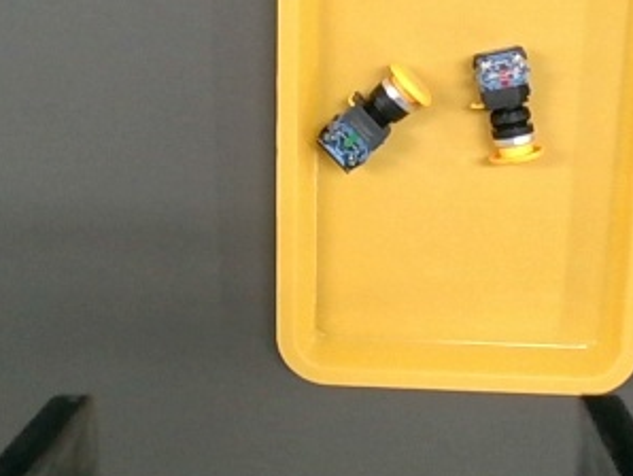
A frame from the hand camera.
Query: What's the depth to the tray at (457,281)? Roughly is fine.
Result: 0.62 m.
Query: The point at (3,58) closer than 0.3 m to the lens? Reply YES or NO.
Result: NO.
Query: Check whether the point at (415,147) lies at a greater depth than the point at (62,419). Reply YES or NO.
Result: YES.
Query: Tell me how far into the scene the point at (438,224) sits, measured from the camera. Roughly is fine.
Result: 0.61 m.
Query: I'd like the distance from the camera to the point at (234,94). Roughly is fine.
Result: 0.60 m.
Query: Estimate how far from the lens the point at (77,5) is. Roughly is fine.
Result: 0.59 m.
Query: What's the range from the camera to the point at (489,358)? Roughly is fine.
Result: 0.63 m.
